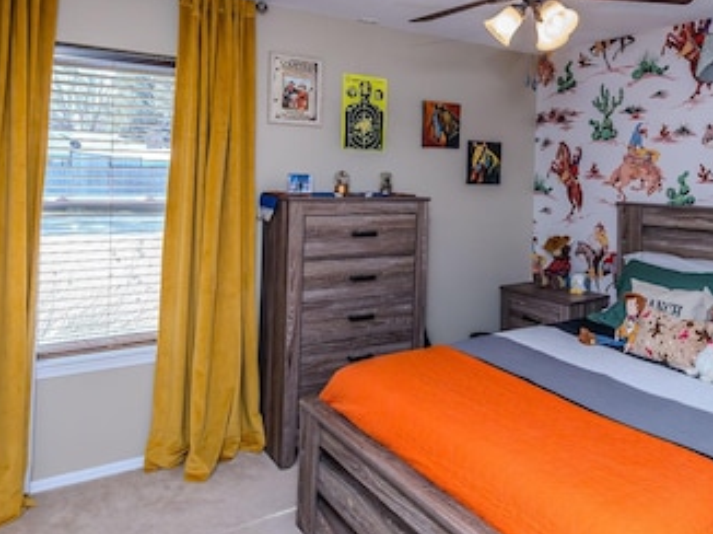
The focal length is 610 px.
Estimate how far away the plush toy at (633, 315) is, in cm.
286.7
